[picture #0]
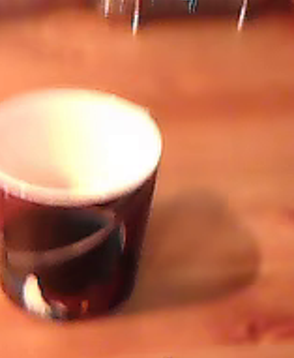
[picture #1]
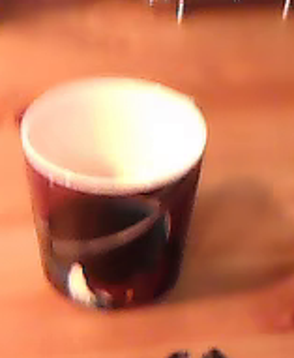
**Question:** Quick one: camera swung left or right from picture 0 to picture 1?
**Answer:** Left

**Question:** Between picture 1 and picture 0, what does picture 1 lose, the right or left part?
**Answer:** Right

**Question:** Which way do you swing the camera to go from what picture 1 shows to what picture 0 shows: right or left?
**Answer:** Right

